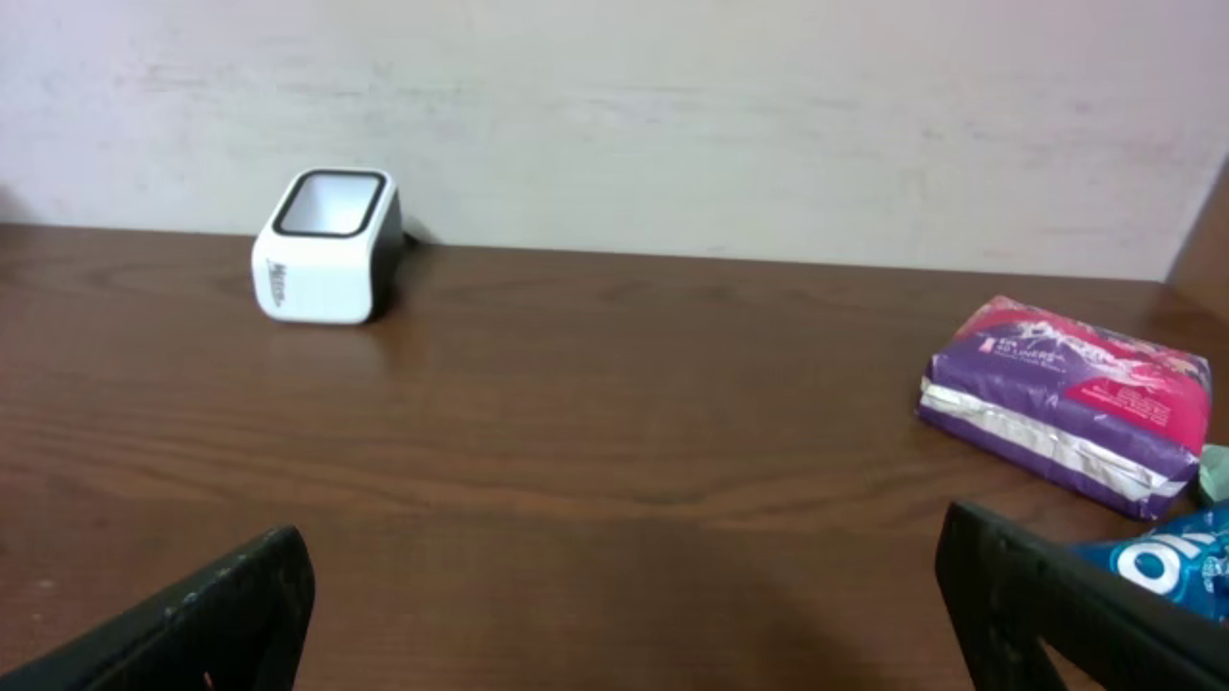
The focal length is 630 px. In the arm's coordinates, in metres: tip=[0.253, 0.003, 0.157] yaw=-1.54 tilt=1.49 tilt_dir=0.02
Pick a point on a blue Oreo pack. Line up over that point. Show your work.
Blue Oreo pack: at (1158, 563)
Spot straight below the gripper: below the image
Offset right in the image ≈ 0.244 m
Offset up in the image ≈ 0.124 m
Image right, in the arm's axes = (cos(yaw), sin(yaw)) = (cos(-1.54), sin(-1.54)) = (0.031, -1.000)
Image up, in the arm's axes = (-sin(yaw), cos(yaw)) = (1.000, 0.031)
Move = offset right × image right + offset up × image up = 0.244 × (0.031, -1.000) + 0.124 × (1.000, 0.031) = (0.132, -0.240) m
Goal = tip + move = (0.253, 0.003) + (0.132, -0.240) = (0.385, -0.237) m
Distance to move = √(0.132² + (-0.240)²) = 0.274 m
Lined up to begin with (within 0.02 m)? 0.274 ≥ 0.02, so no
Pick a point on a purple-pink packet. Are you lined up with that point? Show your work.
Purple-pink packet: at (1062, 402)
Spot straight below the gripper: below the image
Offset right in the image ≈ 0.254 m
Offset up in the image ≈ 0.216 m
Image right, in the arm's axes = (cos(yaw), sin(yaw)) = (cos(-1.54), sin(-1.54)) = (0.031, -1.000)
Image up, in the arm's axes = (-sin(yaw), cos(yaw)) = (1.000, 0.031)
Move = offset right × image right + offset up × image up = 0.254 × (0.031, -1.000) + 0.216 × (1.000, 0.031) = (0.224, -0.247) m
Goal = tip + move = (0.253, 0.003) + (0.224, -0.247) = (0.477, -0.244) m
Distance to move = √(0.224² + (-0.247)²) = 0.333 m
Lined up (within 0.02 m)? 0.333 ≥ 0.02, so no
